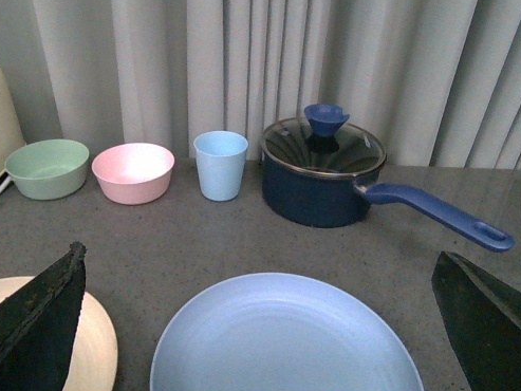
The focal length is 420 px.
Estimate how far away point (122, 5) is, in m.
0.570
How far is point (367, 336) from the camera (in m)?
0.396
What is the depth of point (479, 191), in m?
0.638
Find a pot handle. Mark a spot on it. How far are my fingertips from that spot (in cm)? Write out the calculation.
Where the fingertips would meet: at (254, 263), depth ≈ 10.0 cm
Pot handle: at (439, 213), depth ≈ 44.1 cm
Ahead = object depth - fingertip depth = 44.1 - 10.0 = 34.1 cm
Right of the fingertips ≈ 22.2 cm
Down from the fingertips ≈ 2.5 cm
Total distance = √(ahead² + right² + down²) = √(34.1² + 22.2² + 2.5²) = 40.8 cm
